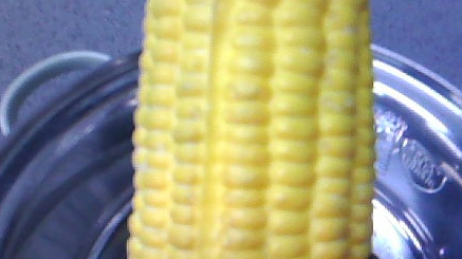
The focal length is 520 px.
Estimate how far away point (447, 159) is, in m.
0.237
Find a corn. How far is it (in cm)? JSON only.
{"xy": [250, 223], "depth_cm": 7.9}
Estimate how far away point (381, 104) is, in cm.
25.3
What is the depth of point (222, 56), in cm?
8.0
